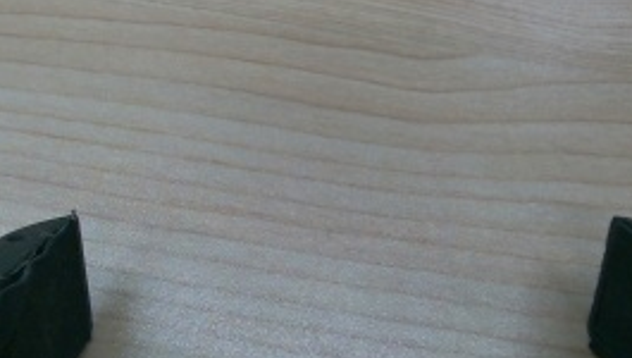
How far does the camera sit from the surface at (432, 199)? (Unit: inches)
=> 4.3 inches
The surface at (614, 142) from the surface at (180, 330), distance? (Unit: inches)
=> 4.0 inches
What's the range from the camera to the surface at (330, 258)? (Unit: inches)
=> 4.0 inches
